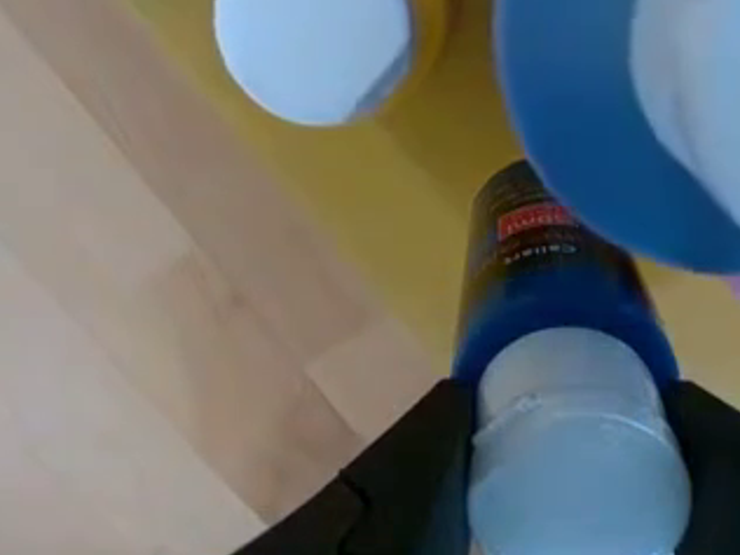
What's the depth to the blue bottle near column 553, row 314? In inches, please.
Approximately 4.1 in.
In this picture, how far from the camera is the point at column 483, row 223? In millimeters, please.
It's roughly 145 mm from the lens.
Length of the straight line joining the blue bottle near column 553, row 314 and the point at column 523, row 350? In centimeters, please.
Close to 0.9 cm.
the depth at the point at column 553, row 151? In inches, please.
It's roughly 2.7 in from the lens.
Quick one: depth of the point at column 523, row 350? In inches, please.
It's roughly 3.8 in from the lens.
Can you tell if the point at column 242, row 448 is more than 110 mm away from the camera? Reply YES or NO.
YES
